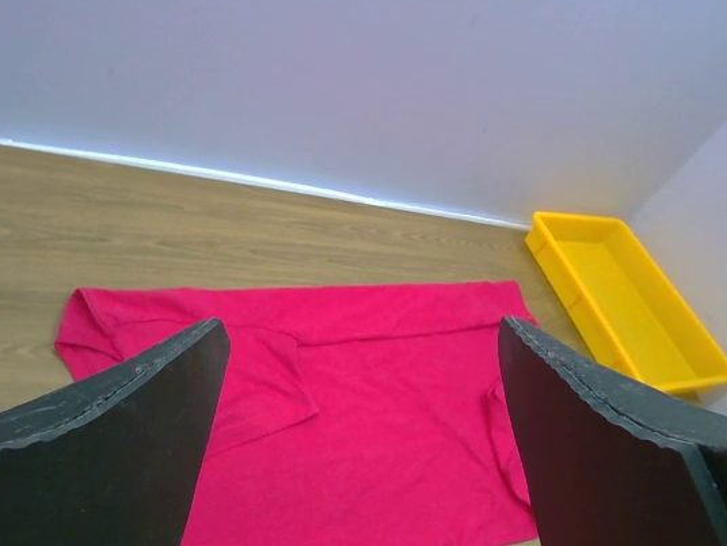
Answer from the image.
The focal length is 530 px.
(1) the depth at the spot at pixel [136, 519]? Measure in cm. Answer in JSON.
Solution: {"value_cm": 9.9}
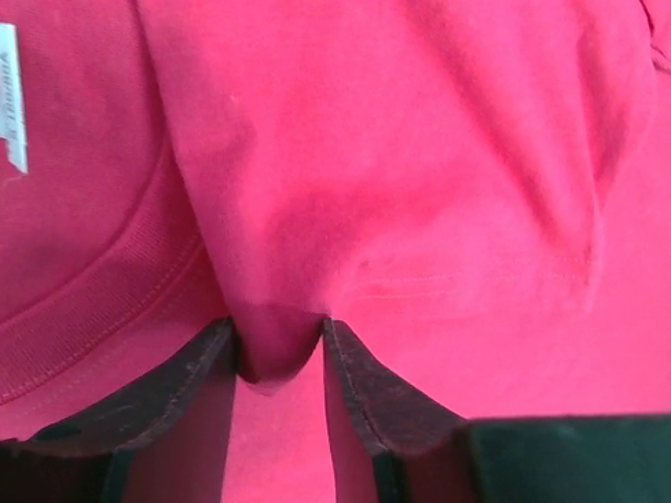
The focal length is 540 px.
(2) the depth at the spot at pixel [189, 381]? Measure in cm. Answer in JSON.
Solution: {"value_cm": 9.9}
